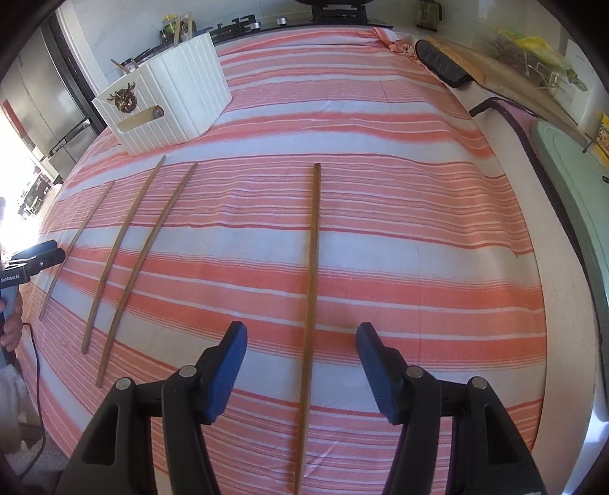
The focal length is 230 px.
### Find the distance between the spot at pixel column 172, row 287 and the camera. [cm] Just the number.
15.2

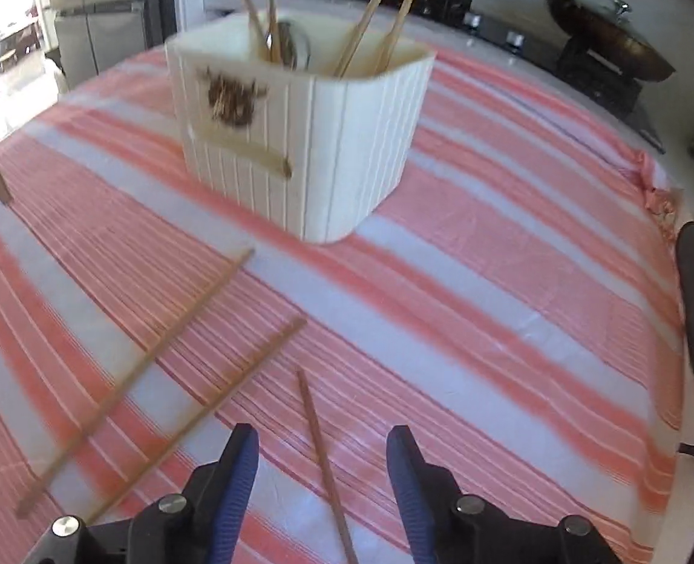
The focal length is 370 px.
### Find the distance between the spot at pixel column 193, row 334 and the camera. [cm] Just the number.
20.5

